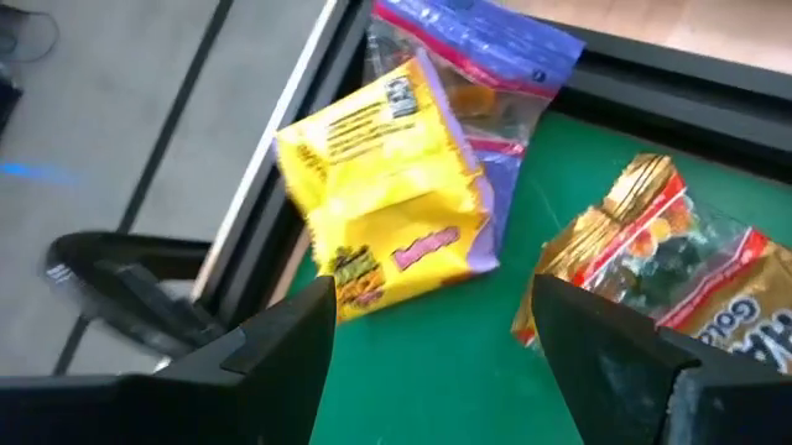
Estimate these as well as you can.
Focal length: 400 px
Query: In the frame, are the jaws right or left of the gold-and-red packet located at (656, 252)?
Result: left
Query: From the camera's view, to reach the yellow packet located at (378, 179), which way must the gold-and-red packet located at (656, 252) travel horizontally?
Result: left
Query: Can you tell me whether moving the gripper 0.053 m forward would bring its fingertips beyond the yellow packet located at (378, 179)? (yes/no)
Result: Yes
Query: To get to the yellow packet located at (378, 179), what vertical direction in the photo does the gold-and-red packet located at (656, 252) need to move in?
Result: up
